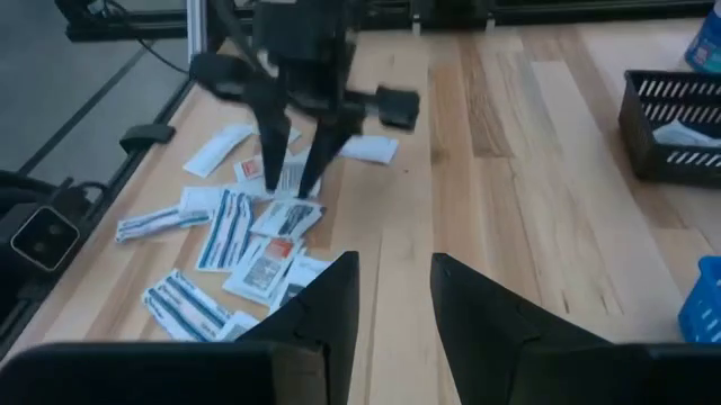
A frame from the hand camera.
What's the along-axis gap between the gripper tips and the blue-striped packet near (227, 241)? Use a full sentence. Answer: The fingertips would come level with the blue-striped packet near (227, 241) after a forward move of 195 mm.
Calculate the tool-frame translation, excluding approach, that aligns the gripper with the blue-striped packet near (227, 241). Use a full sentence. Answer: To line the gripper up with the blue-striped packet near (227, 241) in its own frame, it should move 129 mm left and 90 mm down.
